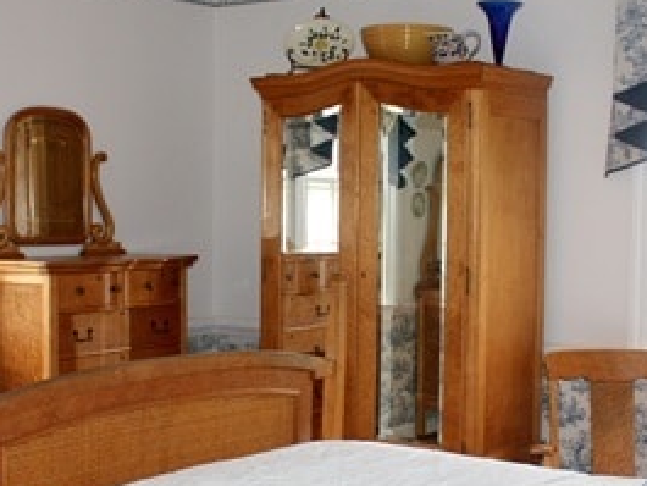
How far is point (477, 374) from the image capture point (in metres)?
4.52

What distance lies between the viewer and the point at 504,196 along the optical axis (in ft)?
15.2

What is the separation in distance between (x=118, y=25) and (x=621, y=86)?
206 centimetres

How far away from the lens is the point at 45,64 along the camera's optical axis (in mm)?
5038

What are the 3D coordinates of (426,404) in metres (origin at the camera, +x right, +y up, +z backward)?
(0.37, -0.58, -4.64)

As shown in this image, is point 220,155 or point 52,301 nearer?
point 52,301

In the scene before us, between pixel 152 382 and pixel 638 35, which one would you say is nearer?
pixel 152 382

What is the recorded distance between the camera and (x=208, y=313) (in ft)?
19.1

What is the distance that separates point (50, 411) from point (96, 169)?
2.43 meters

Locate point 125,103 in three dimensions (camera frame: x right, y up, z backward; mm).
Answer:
(-828, 581, -5403)

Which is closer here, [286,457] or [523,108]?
[286,457]

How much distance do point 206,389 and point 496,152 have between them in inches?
67.0

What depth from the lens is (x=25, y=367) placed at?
15.1ft

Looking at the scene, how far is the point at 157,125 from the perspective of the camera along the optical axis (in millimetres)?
5564

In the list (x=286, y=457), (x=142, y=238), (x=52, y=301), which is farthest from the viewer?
(x=142, y=238)

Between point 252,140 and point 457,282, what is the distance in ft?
5.01

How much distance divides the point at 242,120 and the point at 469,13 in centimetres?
120

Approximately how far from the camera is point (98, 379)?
301 cm

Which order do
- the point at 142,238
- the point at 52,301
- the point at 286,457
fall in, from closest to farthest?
the point at 286,457 < the point at 52,301 < the point at 142,238

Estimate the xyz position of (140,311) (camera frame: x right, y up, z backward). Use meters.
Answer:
(-0.71, -0.26, -4.95)

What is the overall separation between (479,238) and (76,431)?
6.39ft

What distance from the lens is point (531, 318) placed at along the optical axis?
4810 mm

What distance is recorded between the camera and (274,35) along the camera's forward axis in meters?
5.62
